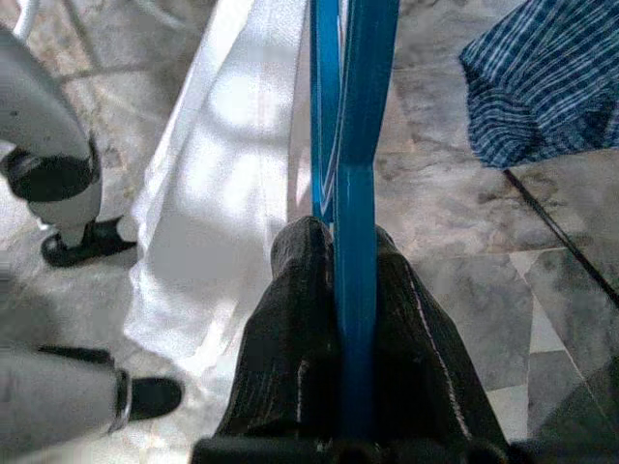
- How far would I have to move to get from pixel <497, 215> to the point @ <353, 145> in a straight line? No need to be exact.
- 41 inches
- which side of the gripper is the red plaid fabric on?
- The plaid fabric is blue, not red, and it's to the right of the gripper.
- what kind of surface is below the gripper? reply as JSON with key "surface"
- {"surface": "tiled floor"}
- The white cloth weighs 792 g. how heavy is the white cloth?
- The white cloth weighs 792 g.
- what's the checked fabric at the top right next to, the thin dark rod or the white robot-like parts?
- the thin dark rod
